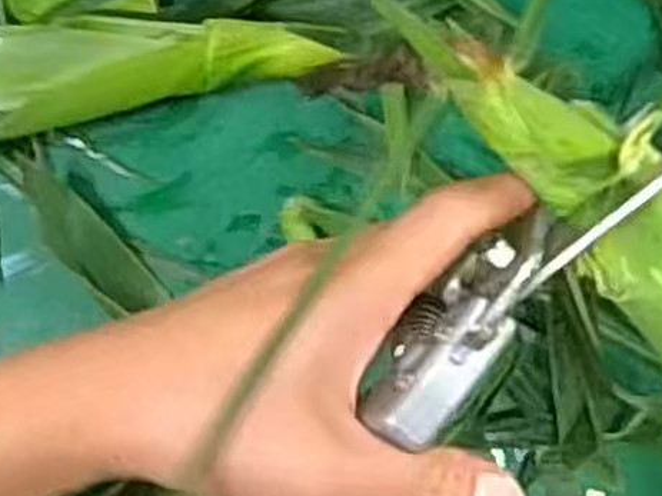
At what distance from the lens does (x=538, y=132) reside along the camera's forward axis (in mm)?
302

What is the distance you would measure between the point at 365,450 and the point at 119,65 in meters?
0.29

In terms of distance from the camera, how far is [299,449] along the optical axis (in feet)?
0.95

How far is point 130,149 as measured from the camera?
54.9 cm

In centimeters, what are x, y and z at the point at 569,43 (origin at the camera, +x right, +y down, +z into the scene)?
(11.3, -10.0, 54.6)

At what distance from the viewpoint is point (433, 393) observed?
0.967 feet

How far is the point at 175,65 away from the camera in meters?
0.52

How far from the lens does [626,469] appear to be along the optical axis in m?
0.55

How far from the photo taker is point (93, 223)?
0.53 metres

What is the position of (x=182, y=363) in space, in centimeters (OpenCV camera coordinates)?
(-4.1, 3.1, 29.0)

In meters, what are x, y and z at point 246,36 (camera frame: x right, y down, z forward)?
(-0.043, -0.103, 0.526)

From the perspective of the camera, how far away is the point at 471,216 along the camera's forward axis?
12.62 inches

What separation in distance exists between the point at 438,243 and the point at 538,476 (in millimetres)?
267

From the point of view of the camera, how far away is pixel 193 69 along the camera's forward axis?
0.53 metres
